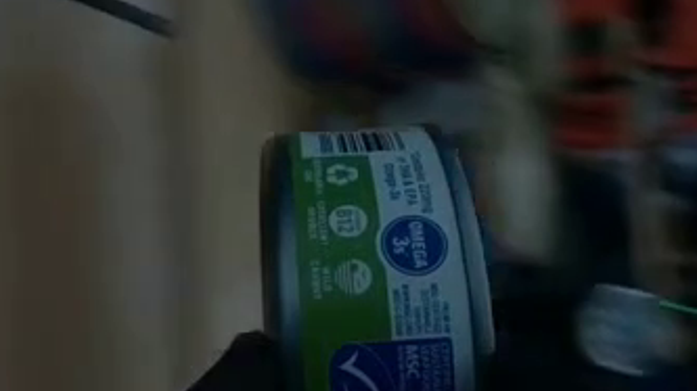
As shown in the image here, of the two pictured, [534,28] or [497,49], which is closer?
[497,49]

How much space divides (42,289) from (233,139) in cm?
19.0

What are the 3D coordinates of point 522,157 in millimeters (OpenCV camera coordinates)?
(70, -15, 283)

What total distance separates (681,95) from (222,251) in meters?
2.719

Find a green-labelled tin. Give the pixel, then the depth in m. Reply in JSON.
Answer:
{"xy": [375, 346], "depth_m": 0.095}

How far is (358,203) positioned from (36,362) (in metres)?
0.280

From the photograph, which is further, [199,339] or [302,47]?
[199,339]

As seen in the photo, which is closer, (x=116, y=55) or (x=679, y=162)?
(x=116, y=55)

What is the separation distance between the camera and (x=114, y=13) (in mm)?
411

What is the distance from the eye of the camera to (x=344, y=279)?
3.84 inches

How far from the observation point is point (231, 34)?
19.90 inches

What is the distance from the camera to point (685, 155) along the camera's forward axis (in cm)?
281.6

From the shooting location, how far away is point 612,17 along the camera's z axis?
8.462 ft

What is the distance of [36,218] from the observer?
0.338 meters

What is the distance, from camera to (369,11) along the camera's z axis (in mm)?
265

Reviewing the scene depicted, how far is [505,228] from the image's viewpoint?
26.0 centimetres

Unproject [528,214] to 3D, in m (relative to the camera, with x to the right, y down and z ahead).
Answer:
(0.073, 0.008, 0.281)

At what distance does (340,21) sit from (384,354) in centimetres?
19.9
